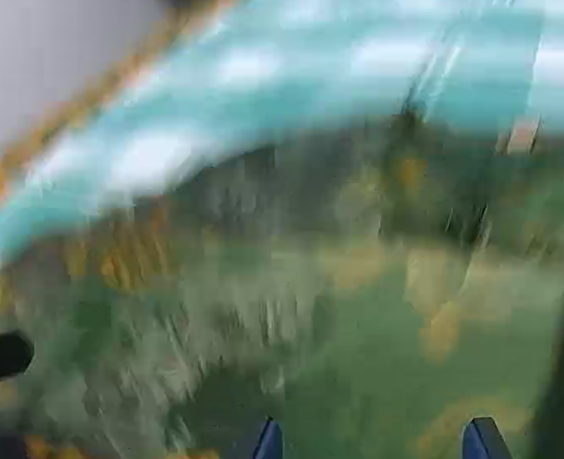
Is the distance from the camera to the spot at column 138, row 114 greater than the distance to the spot at column 85, row 400?
(1) Yes
(2) No
(1) Yes
Is the distance from the camera to the spot at column 373, row 33 greater than the distance to the spot at column 66, row 239?
(1) Yes
(2) No
(1) Yes
Is the distance from the camera to the spot at column 468, row 143 greater than the distance to the spot at column 538, row 87?
(1) Yes
(2) No
(2) No
Give the depth of the spot at column 284, row 158 relative to the camera.
(1) 52.9 centimeters
(2) 18.3 centimeters
(3) 31.2 centimeters
(4) 10.8 centimeters
(3) 31.2 centimeters
what is distance between the spot at column 66, row 239 and the spot at column 373, row 33
(1) 37.0 centimeters
(2) 18.4 centimeters
(3) 26.1 centimeters
(1) 37.0 centimeters
